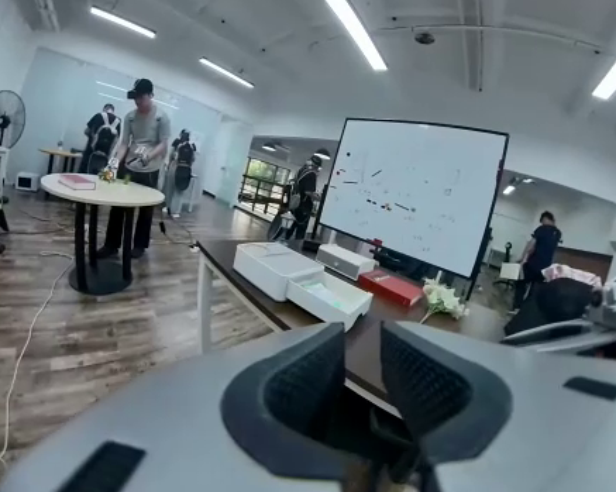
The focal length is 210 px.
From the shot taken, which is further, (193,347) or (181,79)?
(181,79)

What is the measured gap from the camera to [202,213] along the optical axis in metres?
4.554

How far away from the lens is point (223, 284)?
6.852 feet

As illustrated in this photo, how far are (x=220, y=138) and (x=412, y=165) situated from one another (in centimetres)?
574.6

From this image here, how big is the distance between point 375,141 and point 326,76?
4.043 meters

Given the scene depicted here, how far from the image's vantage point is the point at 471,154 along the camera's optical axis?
91.3 cm

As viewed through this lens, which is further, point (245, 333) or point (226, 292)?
point (226, 292)

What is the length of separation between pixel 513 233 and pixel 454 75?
11.459ft

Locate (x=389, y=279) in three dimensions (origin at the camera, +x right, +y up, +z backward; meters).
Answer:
(0.357, -0.158, -0.894)

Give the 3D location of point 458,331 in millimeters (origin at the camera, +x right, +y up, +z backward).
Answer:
(479, -305, -573)

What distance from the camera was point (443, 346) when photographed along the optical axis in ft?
0.228

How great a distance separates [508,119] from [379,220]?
3.034 metres

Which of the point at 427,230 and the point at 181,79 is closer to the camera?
the point at 427,230

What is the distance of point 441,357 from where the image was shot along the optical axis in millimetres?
65

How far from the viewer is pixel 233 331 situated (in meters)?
1.513

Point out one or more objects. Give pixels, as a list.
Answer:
- tray [330,300]

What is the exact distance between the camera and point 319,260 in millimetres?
1039

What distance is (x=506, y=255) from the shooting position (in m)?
3.322
